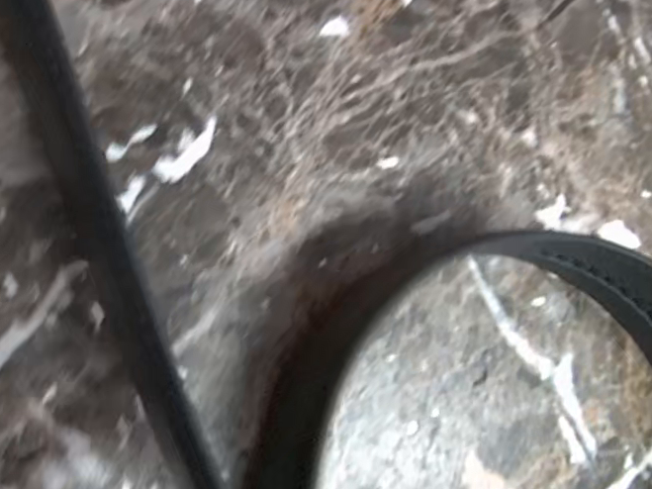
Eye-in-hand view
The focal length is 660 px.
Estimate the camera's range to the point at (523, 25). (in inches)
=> 9.1 in
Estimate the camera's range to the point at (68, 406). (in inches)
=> 6.4 in
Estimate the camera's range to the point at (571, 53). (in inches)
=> 9.3 in
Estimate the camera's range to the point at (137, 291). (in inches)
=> 6.8 in
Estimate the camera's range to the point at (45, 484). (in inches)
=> 6.2 in
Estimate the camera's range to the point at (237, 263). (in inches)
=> 7.3 in
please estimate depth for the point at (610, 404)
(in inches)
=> 9.0 in
